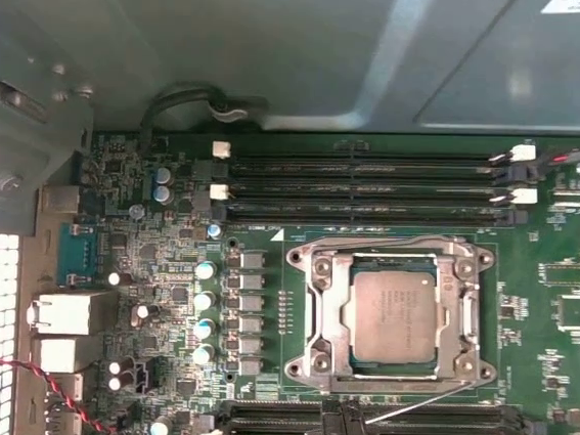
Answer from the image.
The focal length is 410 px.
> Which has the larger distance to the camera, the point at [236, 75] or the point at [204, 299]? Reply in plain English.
That's the point at [204, 299].
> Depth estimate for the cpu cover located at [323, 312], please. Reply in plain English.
About 194 millimetres.
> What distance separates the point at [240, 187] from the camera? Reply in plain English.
The depth is 205 millimetres.
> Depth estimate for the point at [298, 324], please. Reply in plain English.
Approximately 199 millimetres.
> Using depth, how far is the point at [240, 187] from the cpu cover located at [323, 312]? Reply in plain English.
Straight line: 74 millimetres.
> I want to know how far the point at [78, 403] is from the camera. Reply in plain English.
Roughly 188 millimetres from the viewpoint.
